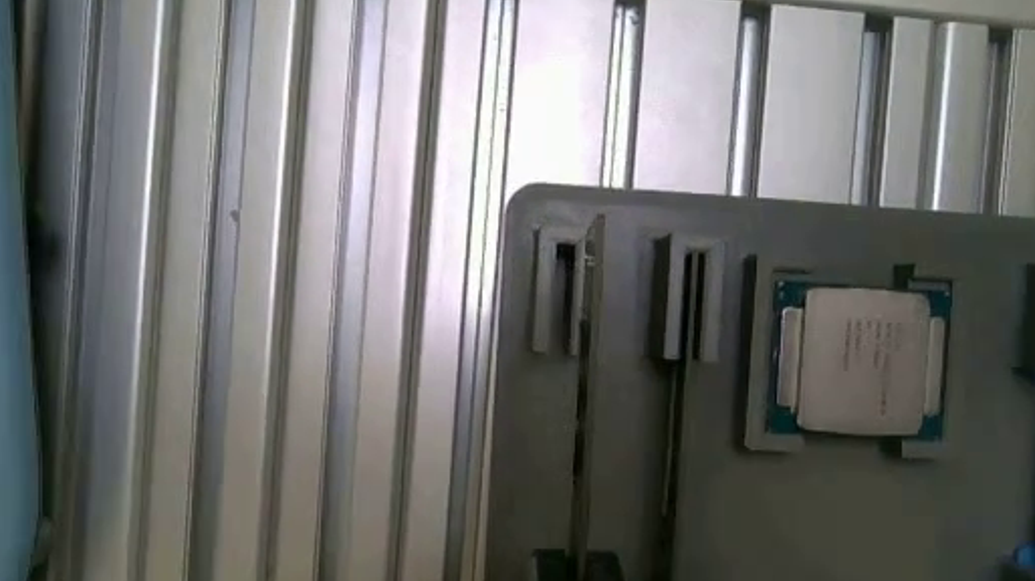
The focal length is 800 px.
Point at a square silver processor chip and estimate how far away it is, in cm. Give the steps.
Position in the image: (862, 368)
Edges: (858, 435), (865, 290)
Apparent span = √((865 − 858)² + (435 − 290)²) = 145 px
Physical span ≈ 4.2 cm
Depth = focal length × physical span / apparent span = 800 × 4.2 / 145 = 23.2 cm
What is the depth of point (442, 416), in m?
0.247
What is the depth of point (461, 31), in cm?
24.5
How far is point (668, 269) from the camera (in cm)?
21.9
